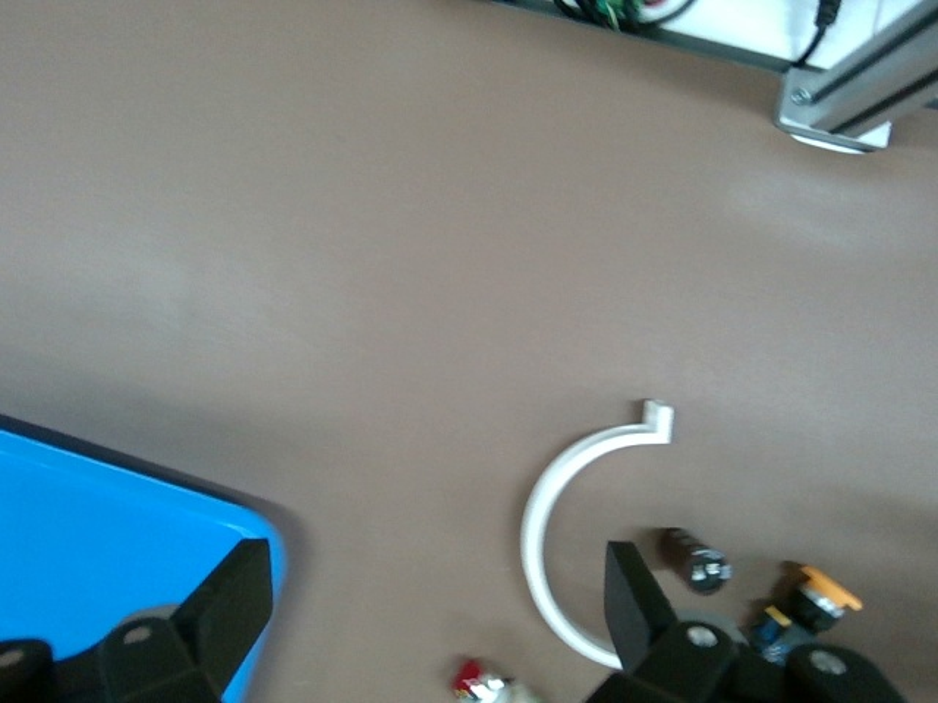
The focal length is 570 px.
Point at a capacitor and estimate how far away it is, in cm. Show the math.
Position in the image: (701, 564)
Edges: (666, 530), (722, 586)
Span in the image = sqrt((722 - 666)^2 + (586 - 530)^2) = 79 px
Real span: about 5.1 cm
Distance from the camera = focal length * real span / span in the image = 570 * 5.1 / 79 = 36.8 cm
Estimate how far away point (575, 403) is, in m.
0.391
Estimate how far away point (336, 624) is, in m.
0.384
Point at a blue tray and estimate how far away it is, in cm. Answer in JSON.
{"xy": [109, 542], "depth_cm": 37.5}
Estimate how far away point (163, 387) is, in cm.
37.9
